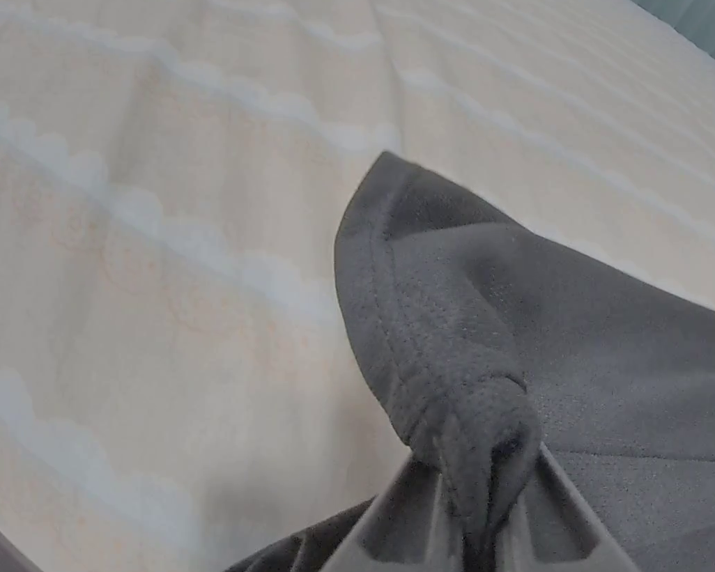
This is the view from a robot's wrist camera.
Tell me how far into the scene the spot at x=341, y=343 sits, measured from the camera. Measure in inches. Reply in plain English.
4.7 in, roughly.

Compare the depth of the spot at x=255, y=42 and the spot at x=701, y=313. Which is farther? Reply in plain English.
The spot at x=255, y=42 is further away.

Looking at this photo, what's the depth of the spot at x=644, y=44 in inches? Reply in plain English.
The depth is 15.2 in.

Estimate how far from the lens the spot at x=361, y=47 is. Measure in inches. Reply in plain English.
About 7.4 in from the camera.

